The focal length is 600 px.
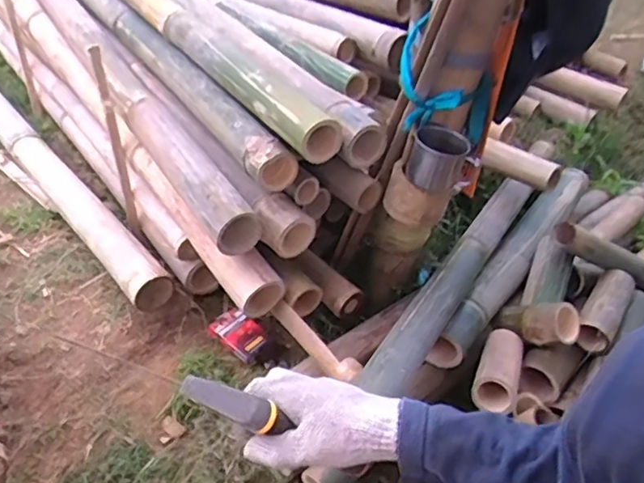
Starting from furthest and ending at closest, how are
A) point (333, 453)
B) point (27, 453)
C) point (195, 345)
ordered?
1. point (195, 345)
2. point (27, 453)
3. point (333, 453)

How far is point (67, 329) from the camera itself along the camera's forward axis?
3.234 feet

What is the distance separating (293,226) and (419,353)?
0.248 meters

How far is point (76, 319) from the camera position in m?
1.001

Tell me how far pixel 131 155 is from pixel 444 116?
539 mm

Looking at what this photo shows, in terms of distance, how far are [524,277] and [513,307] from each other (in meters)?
0.067

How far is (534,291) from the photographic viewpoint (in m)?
1.059

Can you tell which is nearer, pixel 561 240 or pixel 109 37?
pixel 561 240

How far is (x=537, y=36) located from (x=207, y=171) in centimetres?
52.1

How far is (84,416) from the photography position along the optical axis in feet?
2.917

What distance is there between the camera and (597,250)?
3.434 ft

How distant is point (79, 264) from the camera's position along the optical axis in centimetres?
110.3

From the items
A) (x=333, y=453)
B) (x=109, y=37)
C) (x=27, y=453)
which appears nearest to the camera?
(x=333, y=453)

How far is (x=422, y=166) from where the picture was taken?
85.7 centimetres

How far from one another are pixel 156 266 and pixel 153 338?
0.417 feet

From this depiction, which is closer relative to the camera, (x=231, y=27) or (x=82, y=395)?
(x=82, y=395)

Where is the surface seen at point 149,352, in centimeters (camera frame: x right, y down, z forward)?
(-28.0, 18.0, 97.7)

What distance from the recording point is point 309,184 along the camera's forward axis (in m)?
0.900

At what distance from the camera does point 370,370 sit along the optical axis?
773mm

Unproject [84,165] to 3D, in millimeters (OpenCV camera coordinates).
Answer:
(-547, -175, 1383)

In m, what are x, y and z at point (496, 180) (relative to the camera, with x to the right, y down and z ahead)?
(0.410, -0.143, 1.395)

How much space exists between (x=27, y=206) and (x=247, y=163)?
0.644 meters
